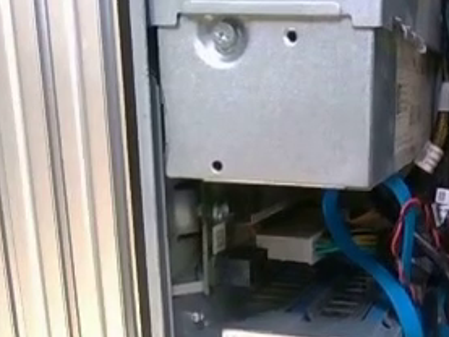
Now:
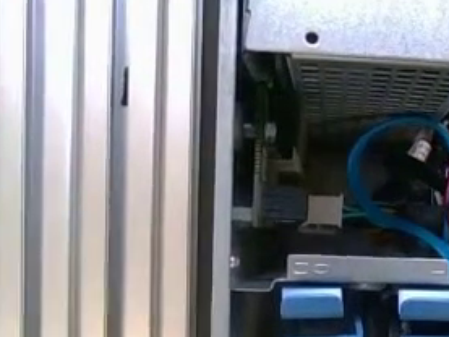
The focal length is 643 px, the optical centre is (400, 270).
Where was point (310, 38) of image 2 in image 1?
[216, 165]
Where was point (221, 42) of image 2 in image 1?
[143, 175]
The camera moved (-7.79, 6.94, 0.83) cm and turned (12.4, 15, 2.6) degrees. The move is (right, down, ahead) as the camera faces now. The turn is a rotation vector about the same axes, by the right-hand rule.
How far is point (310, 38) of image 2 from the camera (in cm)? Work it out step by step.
Match in image 1: (216, 165)
Lens distortion: small
With the camera's turn undone = (216, 165) rotated by (-12.4, -15, -2.6) degrees = (15, 315)
Disparity in x = 15 - 310 = -295 px
Pixels from centre = 15 - 400 = -385 px
Depth = (focal length * move right - pixels from centre * move ahead) / disparity = (643 * (-7.79) - (-385) * 0.83) / (-295) = (-5008.97 - (-319.55)) / (-295) = -4689.42 / (-295) = 15.9 cm
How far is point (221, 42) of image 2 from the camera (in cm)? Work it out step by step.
Match in image 1: (143, 175)
Lens distortion: small
With the camera's turn undone = (143, 175) rotated by (-12.4, -15, -2.6) degrees = (-80, 330)
Disparity in x = -80 - 221 = -301 px
Pixels from centre = -80 - 400 = -480 px
Depth = (focal length * move right - pixels from centre * move ahead) / disparity = (643 * (-7.79) - (-480) * 0.83) / (-301) = (-5008.97 - (-398.4)) / (-301) = -4610.57 / (-301) = 15.3 cm
